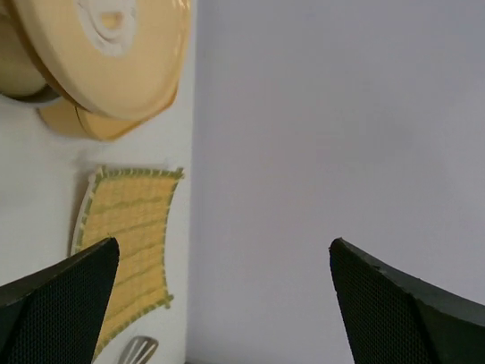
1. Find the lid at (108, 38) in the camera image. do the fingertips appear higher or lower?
Lower
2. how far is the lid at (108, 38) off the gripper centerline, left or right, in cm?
Left: 4.6 centimetres
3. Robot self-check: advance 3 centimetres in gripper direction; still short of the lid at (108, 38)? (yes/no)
Yes
